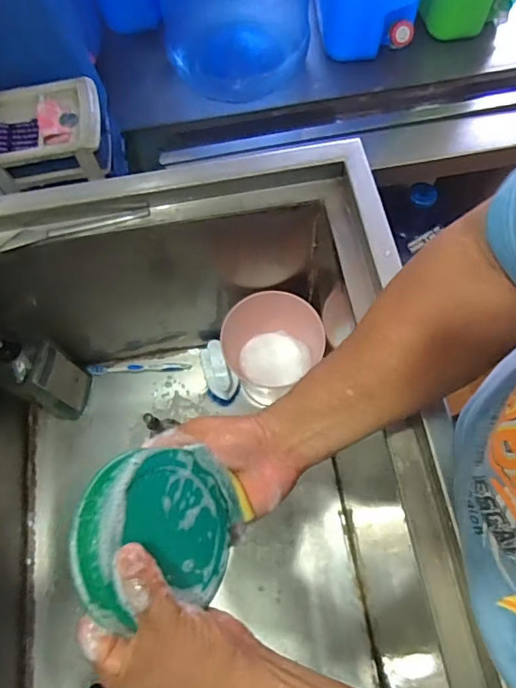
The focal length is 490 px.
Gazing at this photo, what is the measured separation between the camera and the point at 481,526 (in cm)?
30.9

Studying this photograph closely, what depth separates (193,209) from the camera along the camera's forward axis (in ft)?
1.79

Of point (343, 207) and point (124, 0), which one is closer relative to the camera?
point (343, 207)

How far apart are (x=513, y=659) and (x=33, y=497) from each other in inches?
29.01

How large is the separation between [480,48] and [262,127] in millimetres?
449

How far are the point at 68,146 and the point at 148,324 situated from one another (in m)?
0.34

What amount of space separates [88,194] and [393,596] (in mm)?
699

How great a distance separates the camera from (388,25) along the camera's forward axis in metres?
0.89

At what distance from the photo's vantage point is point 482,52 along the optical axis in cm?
92.7

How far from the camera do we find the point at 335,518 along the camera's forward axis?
79.6 cm

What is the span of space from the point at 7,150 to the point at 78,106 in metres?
0.12

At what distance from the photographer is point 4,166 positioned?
67.9 cm

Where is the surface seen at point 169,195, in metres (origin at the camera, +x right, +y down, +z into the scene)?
(-0.100, -0.167, 0.541)

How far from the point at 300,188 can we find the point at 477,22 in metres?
0.66

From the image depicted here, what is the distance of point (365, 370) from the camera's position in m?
0.36

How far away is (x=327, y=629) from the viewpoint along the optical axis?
737 millimetres

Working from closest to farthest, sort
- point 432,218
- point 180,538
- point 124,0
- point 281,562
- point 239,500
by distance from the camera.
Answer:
point 180,538, point 239,500, point 281,562, point 124,0, point 432,218

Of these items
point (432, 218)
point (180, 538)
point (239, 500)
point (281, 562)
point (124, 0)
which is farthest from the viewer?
point (432, 218)

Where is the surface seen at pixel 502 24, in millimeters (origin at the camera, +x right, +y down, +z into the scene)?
(457, -597, 900)

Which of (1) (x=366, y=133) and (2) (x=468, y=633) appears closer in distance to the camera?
(2) (x=468, y=633)

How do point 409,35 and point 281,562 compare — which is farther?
point 409,35

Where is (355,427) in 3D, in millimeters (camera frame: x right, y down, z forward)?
(74, 63, 371)

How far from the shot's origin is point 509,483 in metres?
0.29
